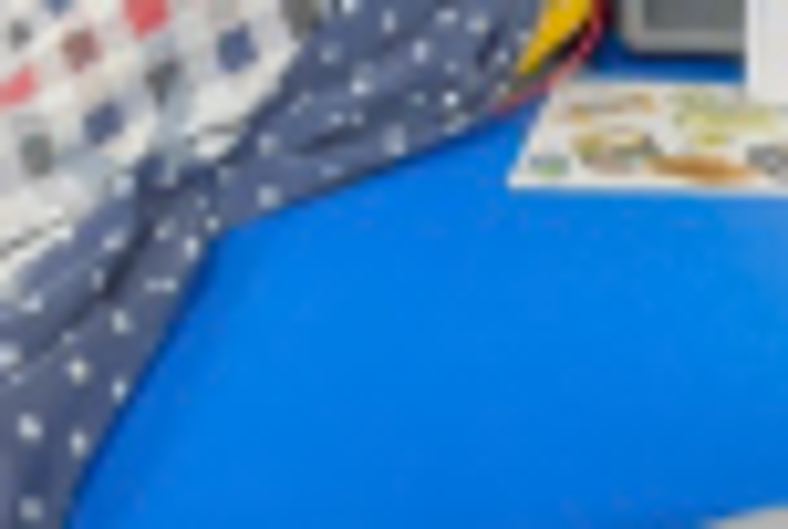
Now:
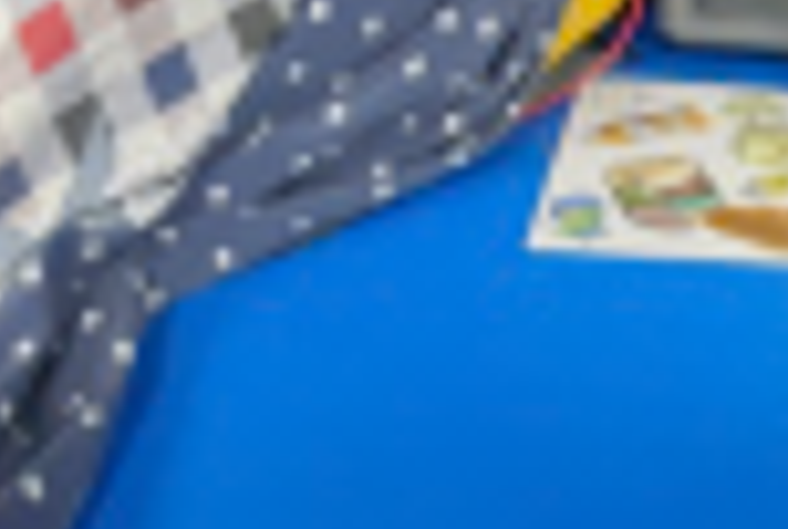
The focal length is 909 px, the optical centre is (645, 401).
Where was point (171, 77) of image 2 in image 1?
[236, 49]
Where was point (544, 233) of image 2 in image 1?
[521, 175]
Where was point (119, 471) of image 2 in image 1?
[182, 334]
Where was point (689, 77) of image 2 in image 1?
[642, 77]
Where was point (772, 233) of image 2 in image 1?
[700, 171]
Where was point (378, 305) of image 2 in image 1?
[391, 225]
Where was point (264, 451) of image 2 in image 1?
[302, 313]
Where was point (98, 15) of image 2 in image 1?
out of view
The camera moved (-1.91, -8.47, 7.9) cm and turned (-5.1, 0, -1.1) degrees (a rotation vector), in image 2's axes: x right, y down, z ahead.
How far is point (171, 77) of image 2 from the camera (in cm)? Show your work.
In image 1: (236, 49)
Lens distortion: too large to triangulate
Depth by eye: about 27.1 cm
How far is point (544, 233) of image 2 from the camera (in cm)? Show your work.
In image 1: (521, 175)
Lens distortion: small
Corrected for the turn = (521, 175) rotated by (5.1, 0, 1.1) degrees = (523, 84)
Disparity in y = 84 - 233 = -149 px
Pixels from centre = 84 - 401 = -317 px
Depth = (focal length * move down - pixels from centre * move ahead) / disparity = (909 * (-8.47) - (-317) * 7.9) / (-149) = (-7699.23 - (-2504.3)) / (-149) = -5194.93 / (-149) = 34.9 cm
